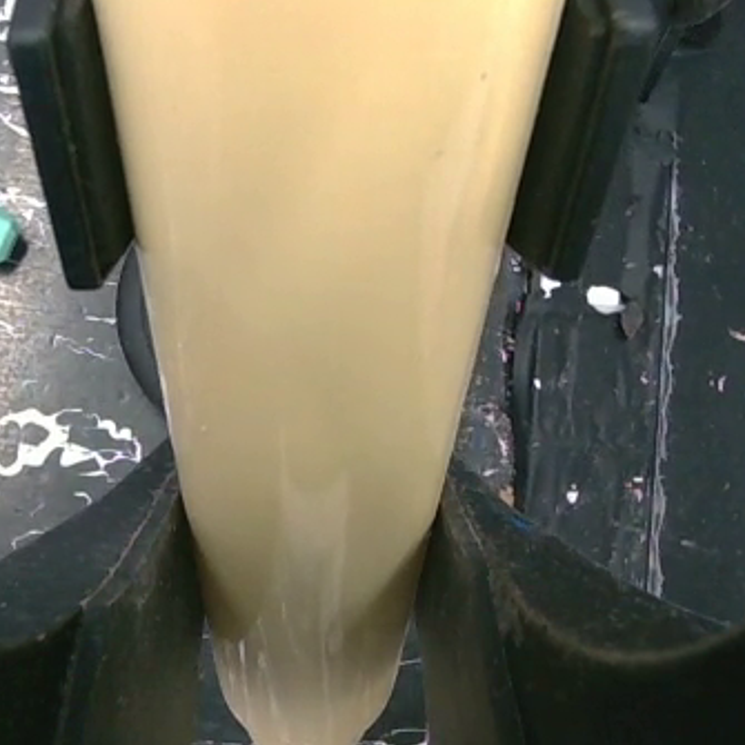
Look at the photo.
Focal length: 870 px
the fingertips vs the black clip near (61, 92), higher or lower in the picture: Lower
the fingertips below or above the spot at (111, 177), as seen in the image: Below
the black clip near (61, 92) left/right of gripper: Left
